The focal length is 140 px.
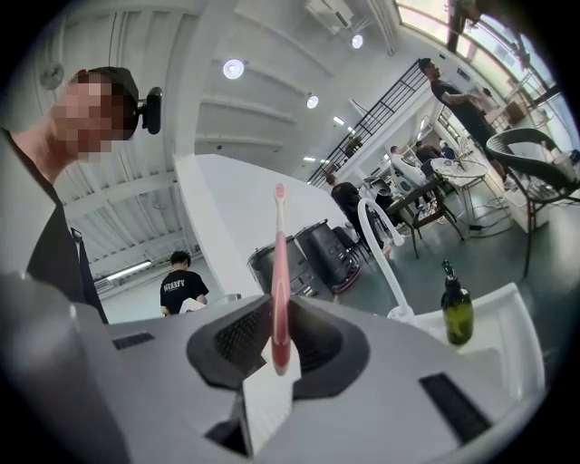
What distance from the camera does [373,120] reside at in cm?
386.4

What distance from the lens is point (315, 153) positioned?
7461mm

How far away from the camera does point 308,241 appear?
191.9 cm

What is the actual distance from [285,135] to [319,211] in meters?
5.25

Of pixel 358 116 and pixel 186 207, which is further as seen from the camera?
pixel 358 116

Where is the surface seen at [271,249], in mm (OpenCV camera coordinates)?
(-124, 188, 1373)

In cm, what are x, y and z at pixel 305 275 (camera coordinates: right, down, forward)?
(23.7, 47.9, 141.0)

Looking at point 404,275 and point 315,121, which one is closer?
point 404,275

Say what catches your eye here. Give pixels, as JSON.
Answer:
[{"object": "pink toothbrush", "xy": [281, 271]}]

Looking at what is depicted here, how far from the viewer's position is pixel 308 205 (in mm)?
3373

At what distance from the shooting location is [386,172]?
4.70 m

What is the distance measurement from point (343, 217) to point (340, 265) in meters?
2.59

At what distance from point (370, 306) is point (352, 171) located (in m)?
5.42

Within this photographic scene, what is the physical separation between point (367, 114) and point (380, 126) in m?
0.73

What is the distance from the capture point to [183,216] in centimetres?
215.8

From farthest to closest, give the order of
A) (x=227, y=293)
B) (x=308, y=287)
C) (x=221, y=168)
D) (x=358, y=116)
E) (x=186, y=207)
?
1. (x=358, y=116)
2. (x=221, y=168)
3. (x=308, y=287)
4. (x=186, y=207)
5. (x=227, y=293)

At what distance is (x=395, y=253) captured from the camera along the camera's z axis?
1.65 metres

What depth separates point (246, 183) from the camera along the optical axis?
8.815ft
